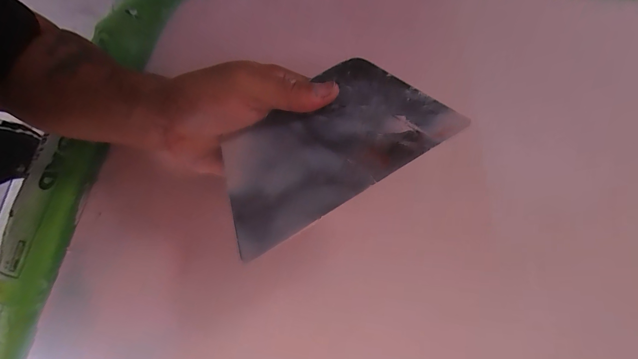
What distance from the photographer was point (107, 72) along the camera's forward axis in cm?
22.7

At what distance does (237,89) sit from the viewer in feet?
0.56

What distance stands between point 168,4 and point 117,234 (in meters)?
0.30

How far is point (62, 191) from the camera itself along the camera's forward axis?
30.0cm

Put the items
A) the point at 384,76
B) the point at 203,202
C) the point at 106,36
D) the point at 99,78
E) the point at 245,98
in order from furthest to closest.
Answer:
the point at 106,36, the point at 203,202, the point at 99,78, the point at 384,76, the point at 245,98

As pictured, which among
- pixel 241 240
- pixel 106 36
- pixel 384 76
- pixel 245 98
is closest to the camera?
pixel 241 240

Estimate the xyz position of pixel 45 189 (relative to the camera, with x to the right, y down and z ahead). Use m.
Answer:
(-0.282, 0.010, 0.304)

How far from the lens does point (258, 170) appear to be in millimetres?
174

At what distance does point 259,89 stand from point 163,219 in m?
0.19

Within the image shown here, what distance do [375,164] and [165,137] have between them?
146 millimetres

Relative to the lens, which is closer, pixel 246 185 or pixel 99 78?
pixel 246 185

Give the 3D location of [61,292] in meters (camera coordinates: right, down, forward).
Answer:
(-0.235, 0.103, 0.269)

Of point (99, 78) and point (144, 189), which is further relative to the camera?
point (144, 189)

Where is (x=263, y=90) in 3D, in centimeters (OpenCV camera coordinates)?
(-3.3, -5.2, 17.3)

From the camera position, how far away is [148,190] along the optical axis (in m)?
0.29

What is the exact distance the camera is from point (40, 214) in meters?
0.29

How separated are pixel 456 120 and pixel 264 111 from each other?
0.11 metres

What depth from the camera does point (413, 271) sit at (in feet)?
0.96

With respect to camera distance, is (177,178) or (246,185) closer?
(246,185)

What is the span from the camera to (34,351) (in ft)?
0.84

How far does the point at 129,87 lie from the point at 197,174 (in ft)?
0.31

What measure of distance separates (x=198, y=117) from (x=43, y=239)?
0.24 m

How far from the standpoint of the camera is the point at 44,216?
29.3cm
